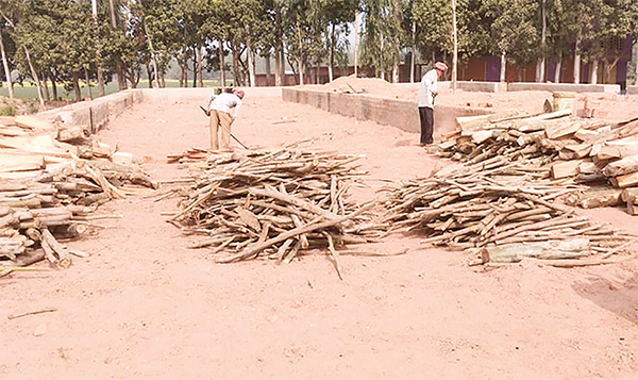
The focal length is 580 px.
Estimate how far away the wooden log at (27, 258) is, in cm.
483.0
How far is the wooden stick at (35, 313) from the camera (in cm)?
390.7
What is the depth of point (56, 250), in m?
4.938
